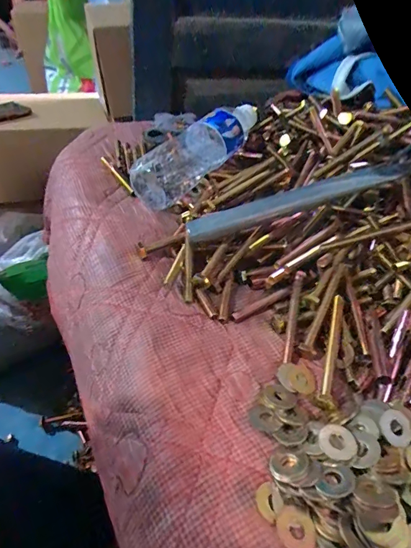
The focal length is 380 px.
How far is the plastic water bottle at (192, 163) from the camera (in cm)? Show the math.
Edge pixels: (137, 196), (256, 107)
Actual span: about 19.0 cm
Span in the image = sqrt((256 - 137)^2 + (196 - 107)^2) = 149 px
Distance from the camera = focal length * actual span / span in the image = 380 * 19.0 / 149 = 48.5 cm
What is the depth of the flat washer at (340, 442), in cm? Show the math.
Edge pixels: (318, 444), (357, 444)
Actual span: about 2.6 cm
Span in the image = 357 - 318 = 39 px
Distance from the camera = focal length * actual span / span in the image = 380 * 2.6 / 39 = 25.3 cm
